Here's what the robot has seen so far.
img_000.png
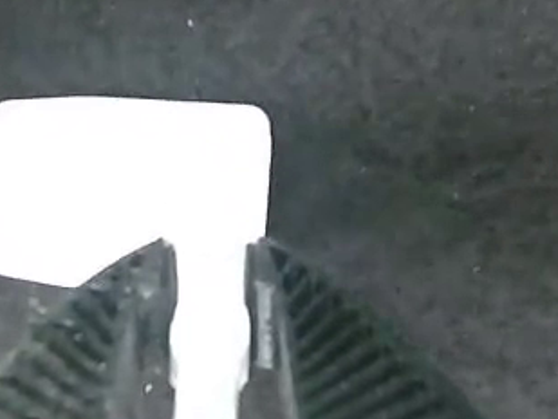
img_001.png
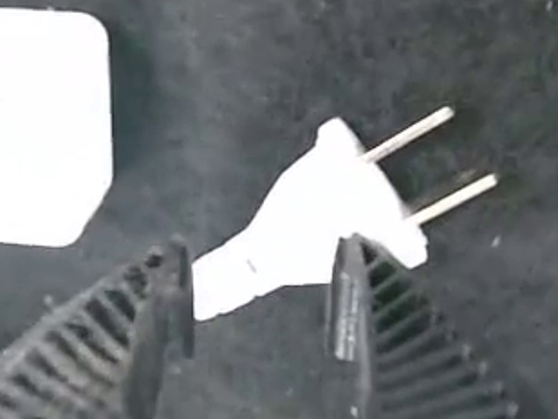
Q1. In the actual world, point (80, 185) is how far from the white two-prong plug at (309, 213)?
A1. ~0.035 m.

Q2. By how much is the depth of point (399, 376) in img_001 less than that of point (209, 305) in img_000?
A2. 0.022 m.

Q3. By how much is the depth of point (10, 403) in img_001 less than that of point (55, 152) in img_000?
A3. 0.037 m.

